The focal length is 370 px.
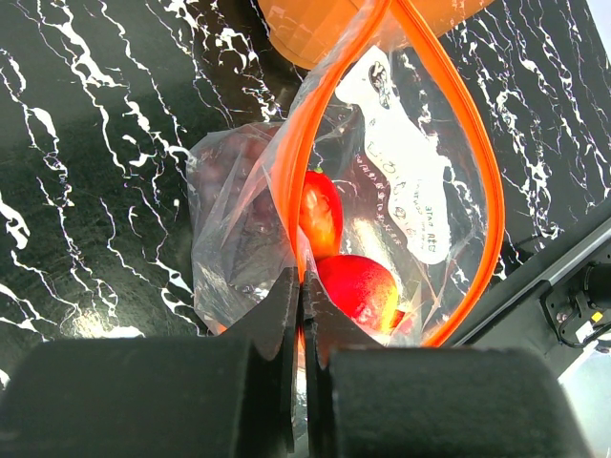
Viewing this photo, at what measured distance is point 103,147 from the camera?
31.8 centimetres

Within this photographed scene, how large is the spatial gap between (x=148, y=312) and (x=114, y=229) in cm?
7.7

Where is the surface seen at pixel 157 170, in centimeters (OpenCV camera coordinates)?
(-13.5, -5.6, 33.3)

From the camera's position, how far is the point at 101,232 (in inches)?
12.34

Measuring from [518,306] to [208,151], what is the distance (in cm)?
42.8

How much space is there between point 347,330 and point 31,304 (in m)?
0.307

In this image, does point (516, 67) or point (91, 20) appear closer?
point (91, 20)

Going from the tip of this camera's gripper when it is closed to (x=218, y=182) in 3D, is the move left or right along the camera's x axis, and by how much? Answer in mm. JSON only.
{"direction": "left", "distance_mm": 76}

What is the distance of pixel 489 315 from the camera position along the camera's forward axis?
467mm

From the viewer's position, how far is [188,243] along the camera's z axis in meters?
0.339

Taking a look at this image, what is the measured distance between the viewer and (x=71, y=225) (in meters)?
0.306

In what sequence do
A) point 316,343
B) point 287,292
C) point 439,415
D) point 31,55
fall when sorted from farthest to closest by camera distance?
1. point 31,55
2. point 287,292
3. point 316,343
4. point 439,415

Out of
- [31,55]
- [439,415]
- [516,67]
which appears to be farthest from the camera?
[516,67]

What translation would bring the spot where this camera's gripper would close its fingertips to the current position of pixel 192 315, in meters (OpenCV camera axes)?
(-0.102, 0.056, 0.186)

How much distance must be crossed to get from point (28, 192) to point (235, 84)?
0.666 feet

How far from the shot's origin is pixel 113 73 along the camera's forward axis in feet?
1.066

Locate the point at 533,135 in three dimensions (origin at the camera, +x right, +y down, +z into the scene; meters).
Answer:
(0.315, -0.134, 0.513)

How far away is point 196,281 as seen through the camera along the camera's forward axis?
1.054 ft

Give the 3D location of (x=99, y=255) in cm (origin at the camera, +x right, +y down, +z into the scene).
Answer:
(-17.5, 1.9, 31.2)

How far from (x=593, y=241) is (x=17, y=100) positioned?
0.714 meters

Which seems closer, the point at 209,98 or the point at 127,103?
the point at 127,103

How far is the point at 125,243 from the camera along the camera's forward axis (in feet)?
1.048

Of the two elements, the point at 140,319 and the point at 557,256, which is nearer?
the point at 140,319

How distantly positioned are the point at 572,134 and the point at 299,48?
1.459ft

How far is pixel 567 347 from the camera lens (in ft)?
1.662

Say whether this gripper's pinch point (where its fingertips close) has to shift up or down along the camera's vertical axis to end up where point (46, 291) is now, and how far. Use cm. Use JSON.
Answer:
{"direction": "down", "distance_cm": 2.8}

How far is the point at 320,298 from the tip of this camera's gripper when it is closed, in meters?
0.035
